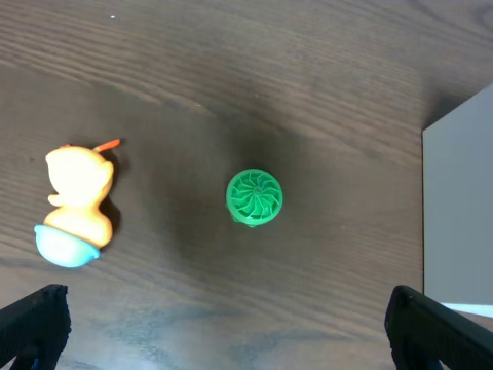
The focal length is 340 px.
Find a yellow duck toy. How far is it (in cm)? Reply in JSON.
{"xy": [73, 232], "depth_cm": 26.1}
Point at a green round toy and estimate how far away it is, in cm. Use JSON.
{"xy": [254, 195], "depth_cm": 29.9}
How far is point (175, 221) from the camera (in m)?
0.314
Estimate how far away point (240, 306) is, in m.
0.296
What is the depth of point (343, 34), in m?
0.403
